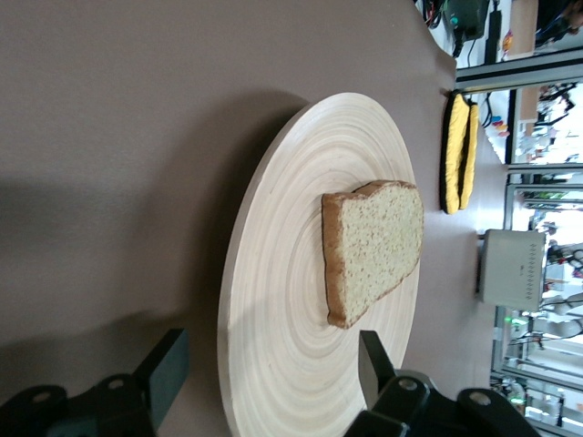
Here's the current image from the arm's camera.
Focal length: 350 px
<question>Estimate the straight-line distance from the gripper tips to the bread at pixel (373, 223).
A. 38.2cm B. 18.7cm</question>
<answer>B.</answer>
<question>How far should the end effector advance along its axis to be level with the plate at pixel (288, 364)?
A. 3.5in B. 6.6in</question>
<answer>A.</answer>
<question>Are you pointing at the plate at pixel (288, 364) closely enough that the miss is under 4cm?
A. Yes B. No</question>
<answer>B.</answer>
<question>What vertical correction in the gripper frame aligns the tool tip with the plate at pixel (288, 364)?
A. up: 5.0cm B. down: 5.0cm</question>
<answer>B.</answer>
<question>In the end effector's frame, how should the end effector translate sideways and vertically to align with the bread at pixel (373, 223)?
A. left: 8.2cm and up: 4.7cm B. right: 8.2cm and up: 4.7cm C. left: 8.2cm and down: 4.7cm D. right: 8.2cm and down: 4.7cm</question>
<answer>B.</answer>
